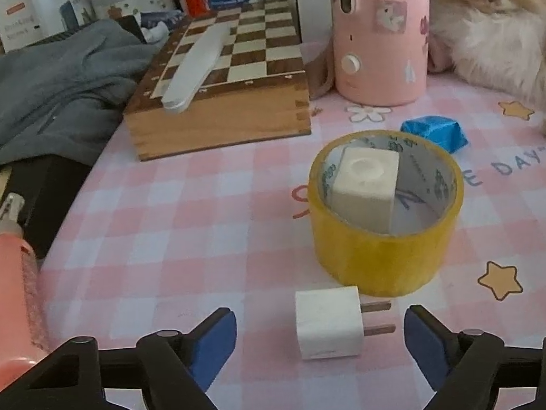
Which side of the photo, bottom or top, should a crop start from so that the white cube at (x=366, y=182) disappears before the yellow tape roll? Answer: top
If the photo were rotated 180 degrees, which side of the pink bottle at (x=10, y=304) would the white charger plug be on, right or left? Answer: left
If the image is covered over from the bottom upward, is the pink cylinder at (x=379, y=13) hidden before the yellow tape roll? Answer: no
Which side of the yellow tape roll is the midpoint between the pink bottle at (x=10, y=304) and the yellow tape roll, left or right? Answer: left
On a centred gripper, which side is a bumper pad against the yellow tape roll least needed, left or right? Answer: left
